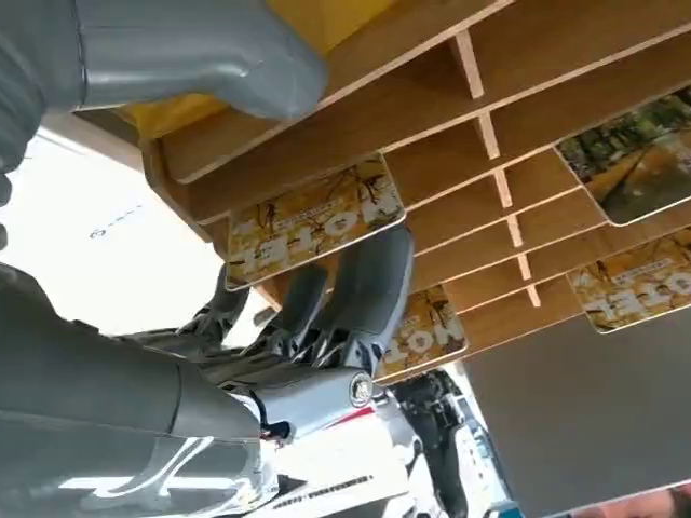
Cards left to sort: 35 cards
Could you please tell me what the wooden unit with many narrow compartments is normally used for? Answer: Sorting and holding items
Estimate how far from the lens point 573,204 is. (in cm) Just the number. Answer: 19.7
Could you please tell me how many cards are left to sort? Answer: 35 cards
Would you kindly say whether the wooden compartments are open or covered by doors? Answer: The wooden compartments are open, with no doors covering them.
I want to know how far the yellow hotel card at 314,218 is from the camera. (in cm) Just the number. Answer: 14.2
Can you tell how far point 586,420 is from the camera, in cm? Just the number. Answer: 30.5
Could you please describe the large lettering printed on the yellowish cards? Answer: The yellowish cards have large, pale capital letters that appear to read "HOTEL" or "MOTEL".
